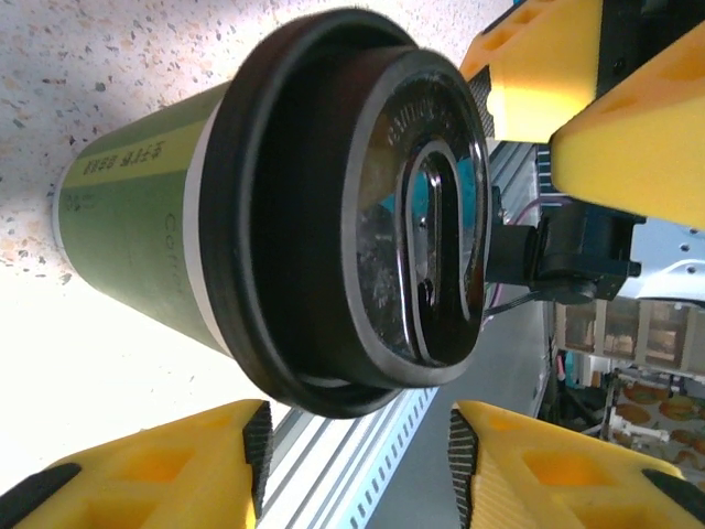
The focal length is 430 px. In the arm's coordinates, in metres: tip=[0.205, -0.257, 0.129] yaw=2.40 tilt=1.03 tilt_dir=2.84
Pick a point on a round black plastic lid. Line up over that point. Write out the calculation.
Round black plastic lid: pixel (364, 219)
Going straight down, the gripper lands at: (96, 336)
Gap right in the image ≈ -0.012 m (as if seen from straight overhead; perspective puts the point's pixel right of the landing spot)
Gap up in the image ≈ 0.043 m
Image right, in the arm's axes = (cos(yaw), sin(yaw)) = (cos(2.40), sin(2.40)) = (-0.737, 0.675)
Image up, in the arm's axes = (-sin(yaw), cos(yaw)) = (-0.675, -0.737)
Move = gap right × image right + gap up × image up = -0.012 × (-0.737, 0.675) + 0.043 × (-0.675, -0.737) = (-0.020, -0.040) m
New position = tip + move = (0.205, -0.257) + (-0.020, -0.040) = (0.185, -0.297) m
Length of the move = √((-0.020)² + (-0.040)²) = 0.045 m
Lined up before the move (within 0.02 m)? 0.045 ≥ 0.02, so no
